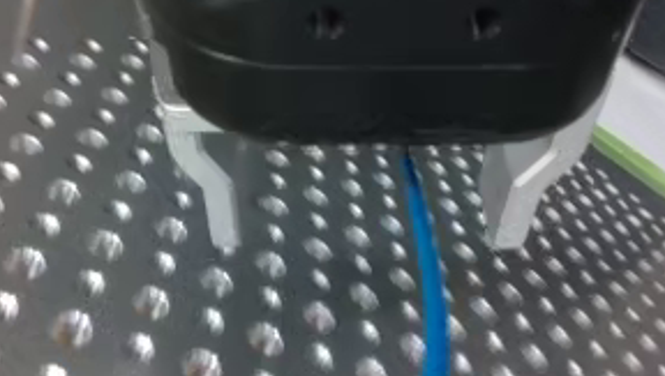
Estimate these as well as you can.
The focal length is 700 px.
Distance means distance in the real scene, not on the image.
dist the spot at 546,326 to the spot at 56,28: 7.6 in
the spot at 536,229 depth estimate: 11.3 in
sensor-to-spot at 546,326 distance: 9.1 in
